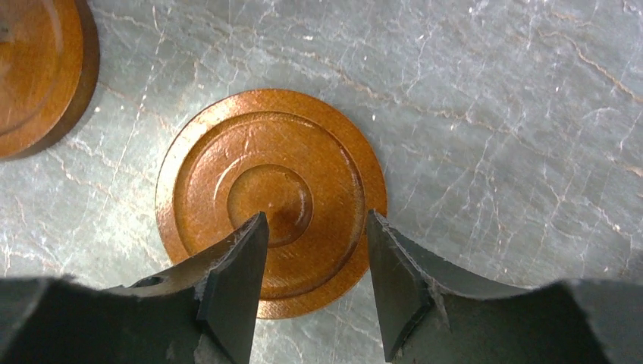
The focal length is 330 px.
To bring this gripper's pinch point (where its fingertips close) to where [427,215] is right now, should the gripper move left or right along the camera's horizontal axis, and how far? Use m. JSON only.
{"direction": "right", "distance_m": 0.056}

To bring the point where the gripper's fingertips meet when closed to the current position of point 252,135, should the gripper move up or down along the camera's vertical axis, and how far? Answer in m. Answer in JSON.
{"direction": "up", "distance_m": 0.040}

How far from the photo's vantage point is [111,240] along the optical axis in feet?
0.547

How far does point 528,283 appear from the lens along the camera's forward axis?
6.58 inches

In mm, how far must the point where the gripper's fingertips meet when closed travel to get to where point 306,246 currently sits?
20

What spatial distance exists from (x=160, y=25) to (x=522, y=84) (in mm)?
182

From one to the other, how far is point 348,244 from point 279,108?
7.4 cm

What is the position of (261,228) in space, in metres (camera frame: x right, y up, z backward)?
(-0.023, -0.018, -0.129)

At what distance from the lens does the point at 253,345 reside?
16.9 centimetres

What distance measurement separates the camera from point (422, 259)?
0.296 feet

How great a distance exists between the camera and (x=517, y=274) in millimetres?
167

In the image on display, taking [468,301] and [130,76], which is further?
[130,76]

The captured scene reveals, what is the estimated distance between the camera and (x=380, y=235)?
114mm

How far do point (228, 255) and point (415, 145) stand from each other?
0.109 meters

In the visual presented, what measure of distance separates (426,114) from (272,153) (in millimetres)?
78

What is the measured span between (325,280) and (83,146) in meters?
0.139

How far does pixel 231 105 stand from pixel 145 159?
2.08 inches

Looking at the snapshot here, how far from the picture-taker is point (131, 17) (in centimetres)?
16.1

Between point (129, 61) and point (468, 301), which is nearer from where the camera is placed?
point (468, 301)

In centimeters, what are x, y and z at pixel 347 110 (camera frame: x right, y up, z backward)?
(1.4, 3.6, -16.3)

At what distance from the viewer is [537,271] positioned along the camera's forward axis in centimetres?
16.7

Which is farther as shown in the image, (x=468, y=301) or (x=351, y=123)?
(x=351, y=123)

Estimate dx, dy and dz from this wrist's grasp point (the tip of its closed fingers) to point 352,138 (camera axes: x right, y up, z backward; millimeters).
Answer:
(18, 38, -9)

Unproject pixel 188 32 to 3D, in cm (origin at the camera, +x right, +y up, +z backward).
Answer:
(-6.5, 7.4, -16.1)

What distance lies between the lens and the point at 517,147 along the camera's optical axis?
163 mm
